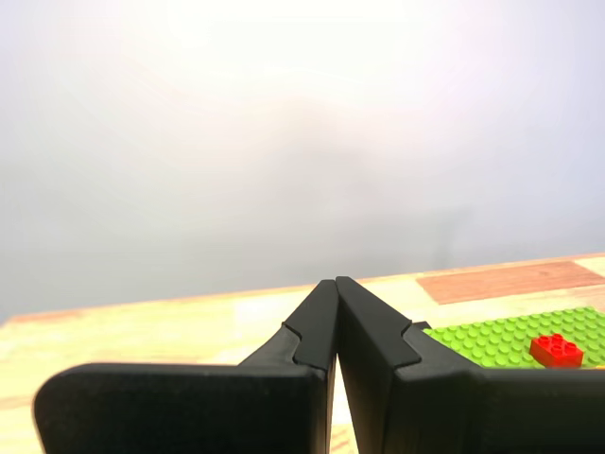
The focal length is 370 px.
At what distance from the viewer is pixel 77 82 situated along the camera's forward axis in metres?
0.867

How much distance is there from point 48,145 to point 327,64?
719 mm

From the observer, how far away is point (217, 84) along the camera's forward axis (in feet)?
3.031

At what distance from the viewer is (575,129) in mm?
1126

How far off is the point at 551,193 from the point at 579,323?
0.907 m

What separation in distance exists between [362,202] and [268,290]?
2.036 feet

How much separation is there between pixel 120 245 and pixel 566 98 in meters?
1.351

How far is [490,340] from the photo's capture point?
0.413m

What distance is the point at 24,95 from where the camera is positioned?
0.855 metres

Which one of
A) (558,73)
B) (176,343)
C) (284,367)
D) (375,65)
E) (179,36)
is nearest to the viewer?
(284,367)

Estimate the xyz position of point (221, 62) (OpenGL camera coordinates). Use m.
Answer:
(-0.192, 0.401, -0.909)

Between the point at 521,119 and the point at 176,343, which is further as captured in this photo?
the point at 521,119

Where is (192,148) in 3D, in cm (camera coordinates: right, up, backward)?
(-27.8, 20.3, -96.2)

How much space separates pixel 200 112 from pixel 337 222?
19.04 inches

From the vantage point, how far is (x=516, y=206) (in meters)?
1.184

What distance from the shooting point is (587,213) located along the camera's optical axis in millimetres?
1232

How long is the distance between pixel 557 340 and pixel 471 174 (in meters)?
0.829

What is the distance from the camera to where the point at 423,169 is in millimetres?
1092

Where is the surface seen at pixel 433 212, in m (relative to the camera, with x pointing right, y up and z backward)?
(0.412, 0.043, -1.144)

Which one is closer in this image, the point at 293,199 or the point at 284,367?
the point at 284,367

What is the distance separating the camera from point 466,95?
1.038m

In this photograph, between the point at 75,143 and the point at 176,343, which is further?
the point at 75,143

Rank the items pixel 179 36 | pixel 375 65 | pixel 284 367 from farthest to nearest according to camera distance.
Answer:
pixel 375 65 → pixel 179 36 → pixel 284 367
